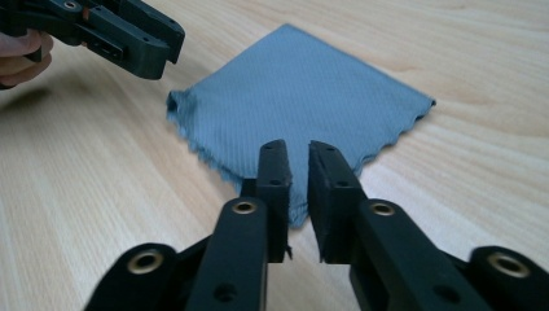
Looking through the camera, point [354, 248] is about 7.3 cm away.
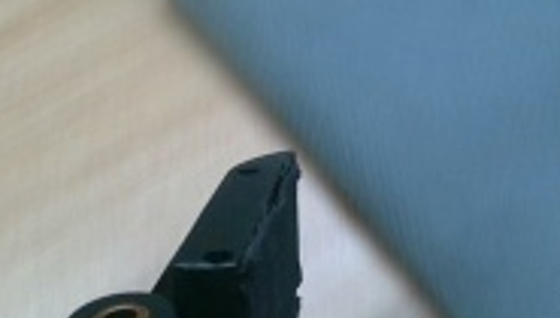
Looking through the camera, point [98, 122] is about 16.2 cm away.
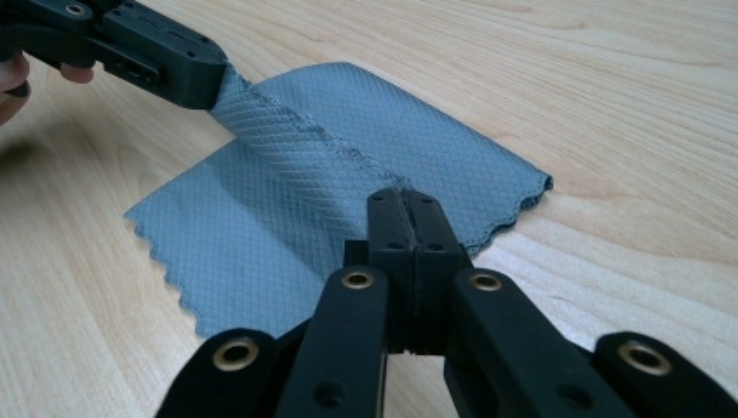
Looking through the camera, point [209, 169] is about 17.9 cm away.
